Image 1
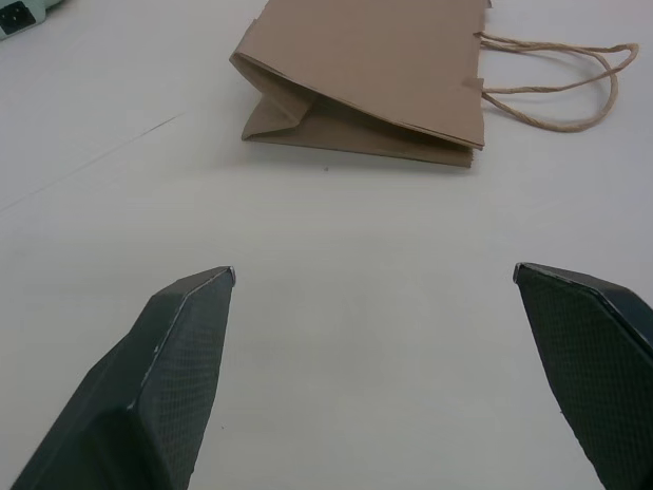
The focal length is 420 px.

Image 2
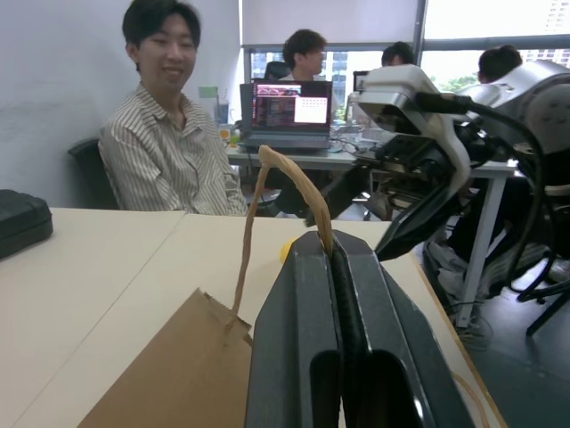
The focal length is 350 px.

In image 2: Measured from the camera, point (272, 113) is 137.6 cm away.
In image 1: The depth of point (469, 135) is 23.4 cm.
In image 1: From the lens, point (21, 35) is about 37.9 cm away.
